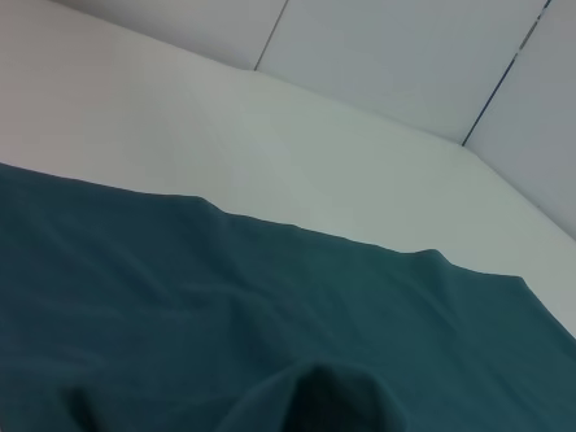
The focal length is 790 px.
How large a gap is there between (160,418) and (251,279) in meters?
0.160

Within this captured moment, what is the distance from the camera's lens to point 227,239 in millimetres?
536

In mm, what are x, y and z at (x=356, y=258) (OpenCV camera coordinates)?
(53, 33, 611)

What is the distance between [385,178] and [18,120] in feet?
1.350

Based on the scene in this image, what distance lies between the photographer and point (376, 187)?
804 millimetres

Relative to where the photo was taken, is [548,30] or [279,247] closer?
[279,247]

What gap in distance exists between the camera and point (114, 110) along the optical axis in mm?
653

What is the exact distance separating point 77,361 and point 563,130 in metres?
0.852

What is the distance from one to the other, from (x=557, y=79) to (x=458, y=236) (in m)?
0.399

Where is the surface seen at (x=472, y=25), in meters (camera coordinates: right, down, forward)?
(0.250, -0.258, 1.069)

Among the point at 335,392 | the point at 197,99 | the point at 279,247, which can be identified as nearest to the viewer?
the point at 335,392

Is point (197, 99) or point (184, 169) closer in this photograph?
point (184, 169)

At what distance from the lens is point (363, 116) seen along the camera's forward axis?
1.045 metres

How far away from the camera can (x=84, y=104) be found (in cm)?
63.4

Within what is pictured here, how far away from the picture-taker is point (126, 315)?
0.409 meters

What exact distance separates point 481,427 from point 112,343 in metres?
0.234

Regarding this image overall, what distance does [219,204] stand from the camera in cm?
58.7

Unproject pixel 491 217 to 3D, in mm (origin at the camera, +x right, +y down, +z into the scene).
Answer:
(237, 1, 915)

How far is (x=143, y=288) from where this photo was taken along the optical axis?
0.437 meters

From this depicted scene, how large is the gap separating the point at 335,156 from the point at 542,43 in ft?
1.452

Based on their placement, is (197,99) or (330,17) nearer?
(197,99)

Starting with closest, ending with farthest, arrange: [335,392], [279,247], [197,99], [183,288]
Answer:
[335,392], [183,288], [279,247], [197,99]

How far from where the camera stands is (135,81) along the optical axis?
0.740 metres
